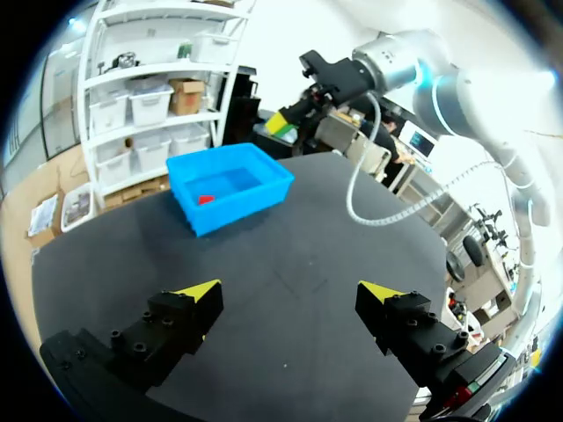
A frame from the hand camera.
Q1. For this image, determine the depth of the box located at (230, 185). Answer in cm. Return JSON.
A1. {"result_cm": 41.4}

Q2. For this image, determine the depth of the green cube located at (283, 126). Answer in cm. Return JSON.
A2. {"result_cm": 24.3}

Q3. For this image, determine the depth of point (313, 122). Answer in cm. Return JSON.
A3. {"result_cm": 124.2}

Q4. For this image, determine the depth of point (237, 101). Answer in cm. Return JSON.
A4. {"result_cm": 137.6}

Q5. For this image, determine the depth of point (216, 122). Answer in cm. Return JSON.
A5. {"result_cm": 142.9}

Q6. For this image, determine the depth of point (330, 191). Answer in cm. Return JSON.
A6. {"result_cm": 54.9}

